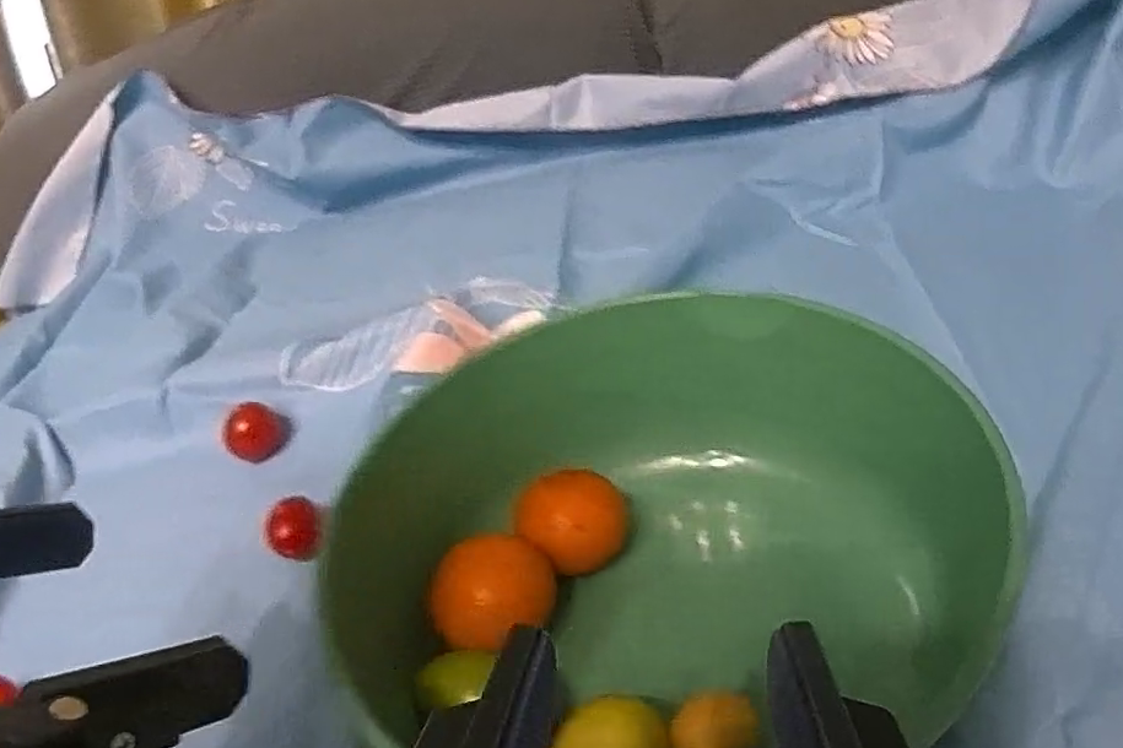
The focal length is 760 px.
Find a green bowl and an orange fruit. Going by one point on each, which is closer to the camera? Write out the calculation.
Green bowl: pixel (804, 467), depth ≈ 28.8 cm
Orange fruit: pixel (490, 584), depth ≈ 24.2 cm
Comparison: 24.2 < 28.8
Answer: orange fruit
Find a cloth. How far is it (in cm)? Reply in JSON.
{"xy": [1097, 196], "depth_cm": 49.0}
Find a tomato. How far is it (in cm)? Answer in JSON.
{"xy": [252, 434], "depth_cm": 34.8}
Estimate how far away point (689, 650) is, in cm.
25.3
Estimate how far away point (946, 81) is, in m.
0.505
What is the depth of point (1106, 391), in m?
0.339
